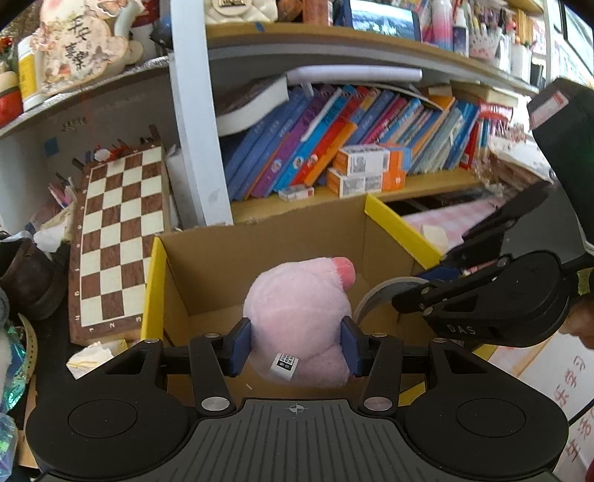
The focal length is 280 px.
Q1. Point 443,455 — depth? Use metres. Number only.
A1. 0.039

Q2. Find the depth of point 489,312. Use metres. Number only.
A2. 0.097

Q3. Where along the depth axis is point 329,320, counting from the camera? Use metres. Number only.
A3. 0.136

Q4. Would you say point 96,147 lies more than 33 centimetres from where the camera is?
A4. Yes.

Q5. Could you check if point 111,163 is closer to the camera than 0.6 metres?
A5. Yes.

